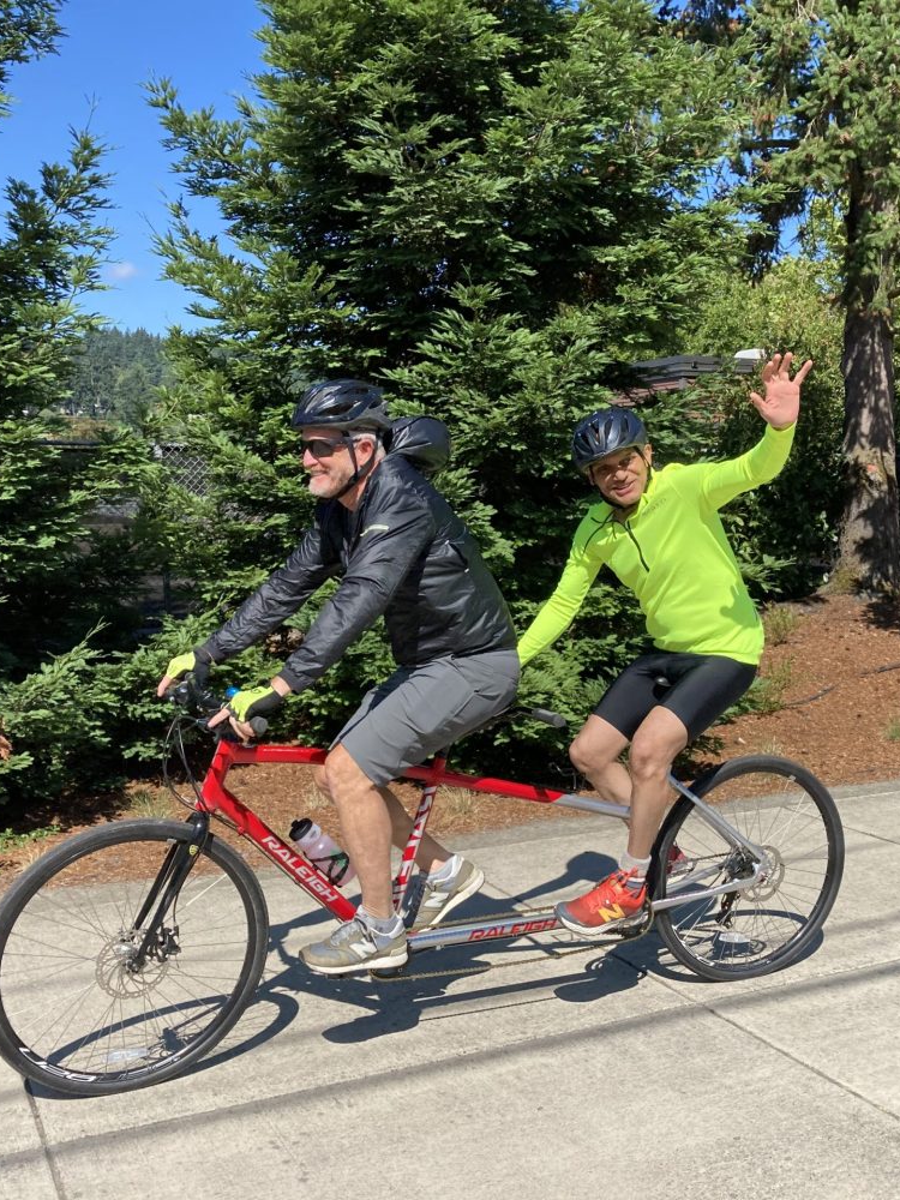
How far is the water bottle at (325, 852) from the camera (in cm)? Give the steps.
Edges: (292, 822), (350, 881)
Physical span: about 27.2 cm
Span in pixels = sqrt((350 - 292)^2 + (881 - 822)^2) = 83 px
Focal length: about 1180 px
Depth = focal length * physical span / span in pixels = 1180 * 27.2 / 83 = 386.7 cm
